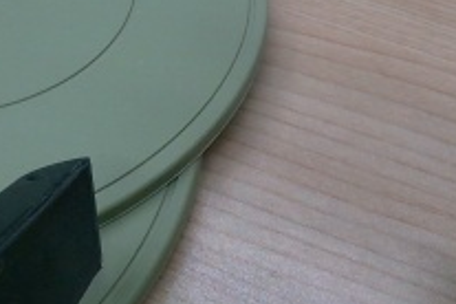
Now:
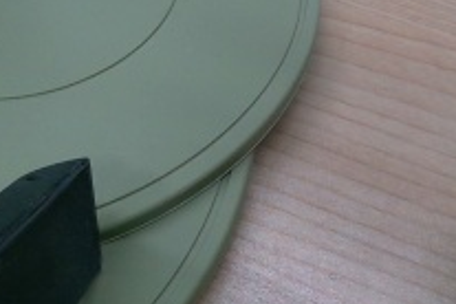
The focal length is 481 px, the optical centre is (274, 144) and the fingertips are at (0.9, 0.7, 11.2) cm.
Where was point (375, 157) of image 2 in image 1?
[319, 161]
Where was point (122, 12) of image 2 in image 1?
[77, 26]
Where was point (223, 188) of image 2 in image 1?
[170, 192]
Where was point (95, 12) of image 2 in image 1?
[52, 27]
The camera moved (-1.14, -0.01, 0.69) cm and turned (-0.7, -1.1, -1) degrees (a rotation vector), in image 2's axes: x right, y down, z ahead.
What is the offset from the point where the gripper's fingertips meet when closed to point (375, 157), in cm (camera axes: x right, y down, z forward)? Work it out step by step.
In image 1: (319, 161)
Lens distortion: small
Corrected for the turn = (319, 161) rotated by (0.7, 1.1, 1) degrees = (328, 156)
Disparity in x = 328 - 375 = -47 px
Pixels from centre = 328 - 274 = 54 px
Depth = (focal length · move right - pixels from centre · move ahead) / disparity = (481 · (-1.14) - 54 · 0.69) / (-47) = (-548.34 - 37.26) / (-47) = -585.6 / (-47) = 12.5 cm
Right of the camera = (x - centre x) · depth / focal length = (375 - 274) · 12.5 / 481 = 2.6 cm
Down from the camera = (y - centre y) · depth / focal length = (157 - 144) · 12.5 / 481 = 0.3 cm
Offset = (right, down, depth) - fingertips = (2.6, 0.3, 12.5) - (0.9, 0.7, 11.2) = (1.7, -0.4, 1.3) cm
Between the fingers? maybe
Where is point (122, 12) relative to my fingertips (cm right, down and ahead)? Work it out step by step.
In image 1: (77, 26)
Lens distortion: small
Corrected for the turn = (77, 26) rotated by (0.7, 1.1, 1) degrees = (89, 17)
Disparity in x = 89 - 122 = -33 px
Pixels from centre = 89 - 274 = -185 px
Depth = (focal length · move right - pixels from centre · move ahead) / disparity = (481 · (-1.14) - (-185) · 0.69) / (-33) = (-548.34 - (-127.65)) / (-33) = -420.69 / (-33) = 12.7 cm
Right of the camera = (x - centre x) · depth / focal length = (122 - 274) · 12.7 / 481 = -4.0 cm
Down from the camera = (y - centre y) · depth / focal length = (12 - 144) · 12.7 / 481 = -3.5 cm
Offset = (right, down, depth) - fingertips = (-4.0, -3.5, 12.7) - (0.9, 0.7, 11.2) = (-4.9, -4.2, 1.5) cm
Between the fingers? no
